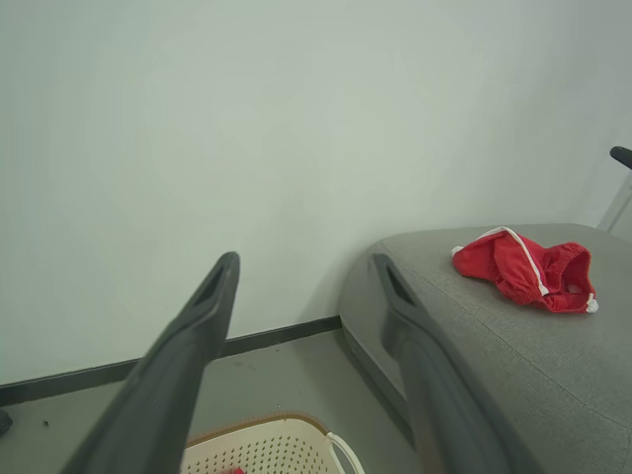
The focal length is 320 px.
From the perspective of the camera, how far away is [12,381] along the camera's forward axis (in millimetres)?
516

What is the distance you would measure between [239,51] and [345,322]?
0.575 meters

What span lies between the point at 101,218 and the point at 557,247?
750 millimetres

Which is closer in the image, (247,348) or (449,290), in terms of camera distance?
(449,290)

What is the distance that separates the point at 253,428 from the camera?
46.8 cm

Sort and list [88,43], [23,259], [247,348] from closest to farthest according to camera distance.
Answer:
[88,43] → [23,259] → [247,348]

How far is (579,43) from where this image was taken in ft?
2.601

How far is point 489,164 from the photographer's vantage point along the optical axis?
86.4 cm

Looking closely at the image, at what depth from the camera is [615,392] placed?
0.406 m

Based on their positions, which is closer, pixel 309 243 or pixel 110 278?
pixel 110 278

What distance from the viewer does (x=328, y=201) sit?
0.676 meters

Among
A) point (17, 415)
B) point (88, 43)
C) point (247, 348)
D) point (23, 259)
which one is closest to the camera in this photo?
point (88, 43)

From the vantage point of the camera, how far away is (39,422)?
1.687ft

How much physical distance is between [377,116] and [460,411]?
0.638 m

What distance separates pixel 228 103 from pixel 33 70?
0.799 ft

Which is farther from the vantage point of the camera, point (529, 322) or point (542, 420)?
point (529, 322)

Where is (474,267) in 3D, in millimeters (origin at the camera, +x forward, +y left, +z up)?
(576, -284, -55)

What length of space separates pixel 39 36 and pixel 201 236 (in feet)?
1.127

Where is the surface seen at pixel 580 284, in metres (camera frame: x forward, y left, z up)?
(0.527, -0.442, -0.078)

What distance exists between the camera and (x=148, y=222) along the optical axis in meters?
0.515

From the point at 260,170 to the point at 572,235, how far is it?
895 millimetres

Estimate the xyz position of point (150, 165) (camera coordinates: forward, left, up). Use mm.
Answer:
(478, 251, 109)

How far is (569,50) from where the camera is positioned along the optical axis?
79.0cm
